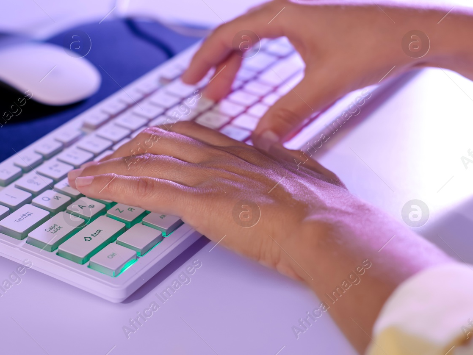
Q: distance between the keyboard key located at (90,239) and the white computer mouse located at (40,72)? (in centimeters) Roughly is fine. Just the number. 21
